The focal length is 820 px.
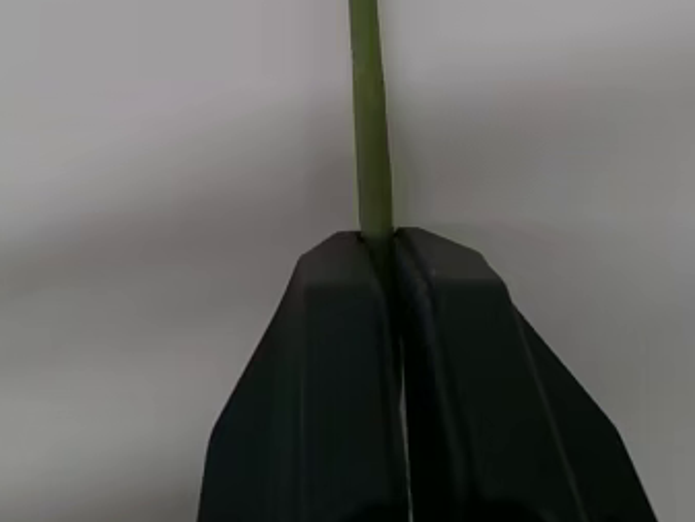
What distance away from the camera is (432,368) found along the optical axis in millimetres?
72

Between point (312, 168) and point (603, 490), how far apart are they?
52 mm

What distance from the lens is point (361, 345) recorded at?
0.071m

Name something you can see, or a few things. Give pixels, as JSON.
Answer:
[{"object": "hanger", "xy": [366, 75]}]

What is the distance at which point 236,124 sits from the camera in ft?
0.332

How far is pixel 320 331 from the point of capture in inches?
2.84

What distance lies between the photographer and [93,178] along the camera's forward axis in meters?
0.100

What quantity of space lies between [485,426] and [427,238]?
29mm

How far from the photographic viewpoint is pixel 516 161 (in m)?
0.104

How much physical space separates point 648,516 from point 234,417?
3.3cm

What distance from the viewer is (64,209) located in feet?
0.328

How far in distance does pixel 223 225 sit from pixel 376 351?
0.036 metres

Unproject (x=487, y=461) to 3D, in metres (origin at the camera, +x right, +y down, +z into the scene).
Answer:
(0.011, 0.015, 0.065)

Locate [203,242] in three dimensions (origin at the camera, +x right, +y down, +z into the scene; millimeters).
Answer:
(-18, -2, 100)

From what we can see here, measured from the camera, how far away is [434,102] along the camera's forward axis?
10.4 centimetres
